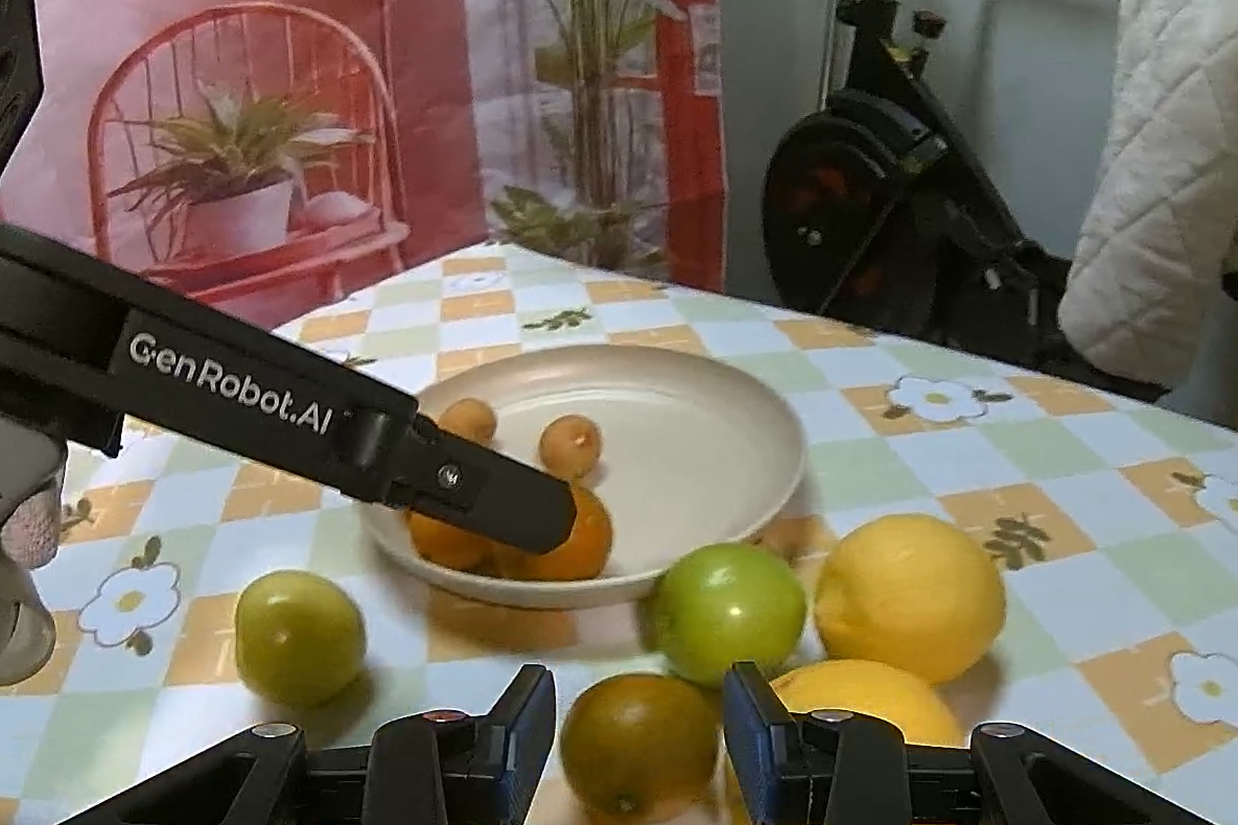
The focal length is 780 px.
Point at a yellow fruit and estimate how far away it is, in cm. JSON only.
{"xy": [912, 595], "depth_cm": 21.3}
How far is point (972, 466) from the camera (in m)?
0.352
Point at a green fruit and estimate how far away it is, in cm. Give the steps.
Position in the image: (732, 605)
Opposite edges: (653, 629), (804, 595)
Apparent size = sqrt((804 - 653)**2 + (629 - 595)**2) = 155 px
True size ~ 4.8 cm
Distance = focal length * true size / apparent size = 780 * 4.8 / 155 = 24.2 cm
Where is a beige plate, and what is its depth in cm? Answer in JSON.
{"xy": [703, 449], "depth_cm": 36.3}
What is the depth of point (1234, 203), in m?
0.535
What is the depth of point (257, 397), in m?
0.105
